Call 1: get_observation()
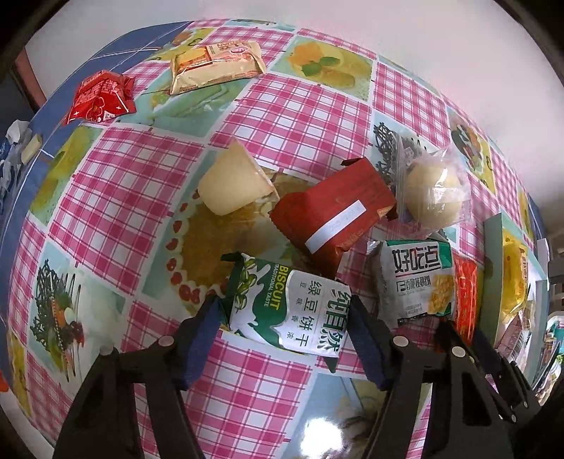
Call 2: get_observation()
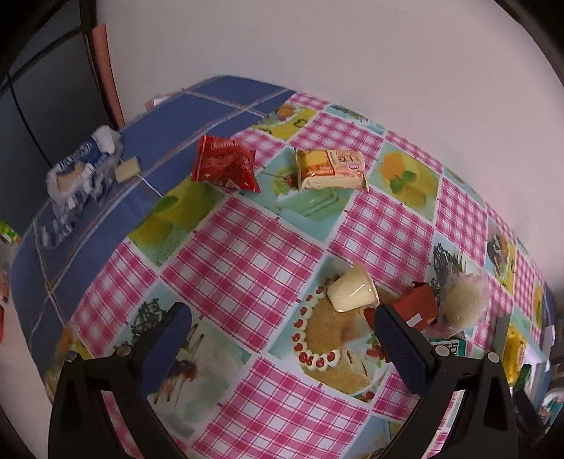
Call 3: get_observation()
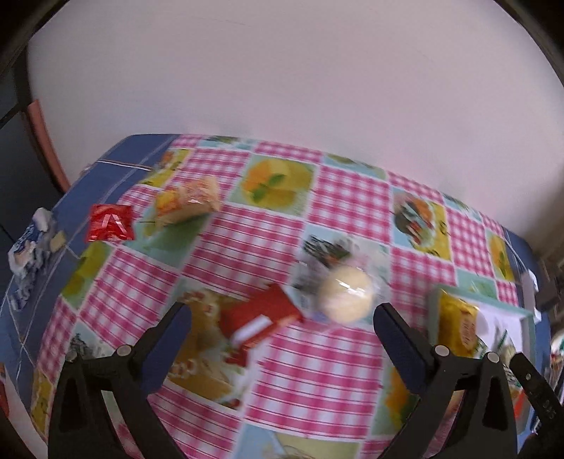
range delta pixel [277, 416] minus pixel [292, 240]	-12 cm
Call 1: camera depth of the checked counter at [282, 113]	17 cm
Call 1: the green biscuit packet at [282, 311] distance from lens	10 cm
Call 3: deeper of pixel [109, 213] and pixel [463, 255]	pixel [463, 255]
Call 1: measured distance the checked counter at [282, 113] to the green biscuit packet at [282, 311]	16 cm
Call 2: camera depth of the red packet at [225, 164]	22 cm
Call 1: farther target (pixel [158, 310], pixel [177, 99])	pixel [177, 99]
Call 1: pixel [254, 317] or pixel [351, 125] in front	pixel [254, 317]
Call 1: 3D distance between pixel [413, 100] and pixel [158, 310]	36 cm
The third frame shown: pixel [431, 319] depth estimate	20 cm
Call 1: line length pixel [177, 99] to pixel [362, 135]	18 cm
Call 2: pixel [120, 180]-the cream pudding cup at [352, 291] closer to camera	the cream pudding cup at [352, 291]
